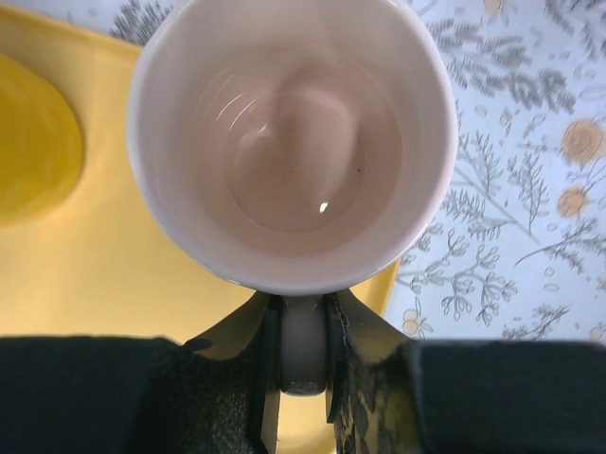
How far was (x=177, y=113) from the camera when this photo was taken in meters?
0.110

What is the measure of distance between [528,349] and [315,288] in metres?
0.071

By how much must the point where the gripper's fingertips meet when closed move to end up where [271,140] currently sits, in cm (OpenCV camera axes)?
(-1.3, -5.5, 0.1)

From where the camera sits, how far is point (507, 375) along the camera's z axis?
3.1cm

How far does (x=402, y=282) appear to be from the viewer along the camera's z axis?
0.234m

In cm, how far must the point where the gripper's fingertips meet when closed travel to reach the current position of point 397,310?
11.0

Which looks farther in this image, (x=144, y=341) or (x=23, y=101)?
(x=23, y=101)

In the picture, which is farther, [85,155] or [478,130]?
[478,130]

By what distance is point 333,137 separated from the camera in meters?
0.147

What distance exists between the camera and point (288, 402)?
0.766 feet

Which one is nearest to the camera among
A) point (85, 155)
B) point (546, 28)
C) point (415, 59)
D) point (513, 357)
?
point (513, 357)

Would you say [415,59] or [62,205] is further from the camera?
[62,205]

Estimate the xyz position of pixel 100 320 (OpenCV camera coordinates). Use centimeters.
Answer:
(-11.8, 5.1, 21.1)

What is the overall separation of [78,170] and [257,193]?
110mm

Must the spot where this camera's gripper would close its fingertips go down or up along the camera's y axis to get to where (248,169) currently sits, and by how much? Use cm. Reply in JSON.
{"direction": "up", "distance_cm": 4.3}

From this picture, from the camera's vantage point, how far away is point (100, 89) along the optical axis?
19.3 centimetres

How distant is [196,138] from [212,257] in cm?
4.5

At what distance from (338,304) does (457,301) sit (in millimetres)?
167

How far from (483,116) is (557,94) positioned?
0.166 ft

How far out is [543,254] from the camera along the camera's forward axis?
0.800 feet

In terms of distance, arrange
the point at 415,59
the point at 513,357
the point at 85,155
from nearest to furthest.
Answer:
the point at 513,357
the point at 415,59
the point at 85,155

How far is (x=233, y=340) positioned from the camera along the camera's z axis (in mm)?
78

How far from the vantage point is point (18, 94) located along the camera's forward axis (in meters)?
0.142

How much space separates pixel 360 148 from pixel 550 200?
0.167 meters

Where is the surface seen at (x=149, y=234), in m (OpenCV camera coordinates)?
(-0.088, 0.002, 0.208)

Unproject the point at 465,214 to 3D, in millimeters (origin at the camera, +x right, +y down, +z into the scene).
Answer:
(100, -11, 232)

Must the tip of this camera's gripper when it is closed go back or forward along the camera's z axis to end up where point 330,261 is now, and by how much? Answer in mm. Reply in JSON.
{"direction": "back", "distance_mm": 41}
